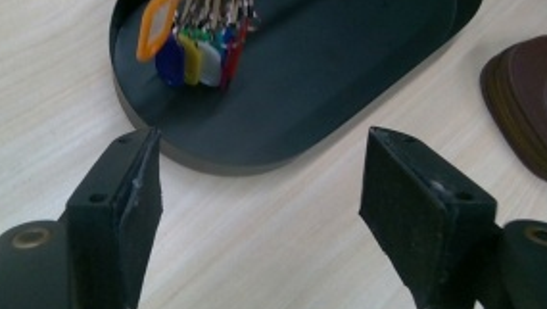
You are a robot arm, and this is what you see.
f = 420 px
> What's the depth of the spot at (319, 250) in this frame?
256 millimeters
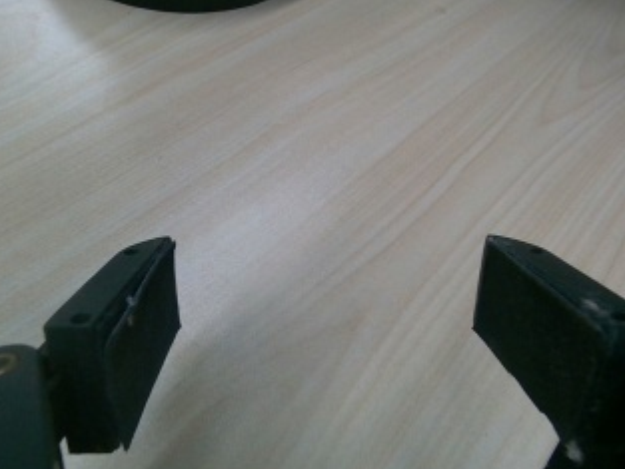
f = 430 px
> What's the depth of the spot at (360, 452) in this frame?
126 millimeters
